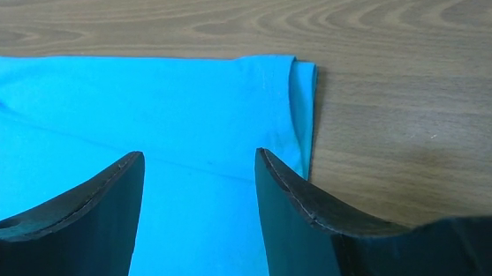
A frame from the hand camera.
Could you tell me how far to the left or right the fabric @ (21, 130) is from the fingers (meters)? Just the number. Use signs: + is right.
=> -0.213
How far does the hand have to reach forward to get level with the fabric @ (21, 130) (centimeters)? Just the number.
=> 16.2
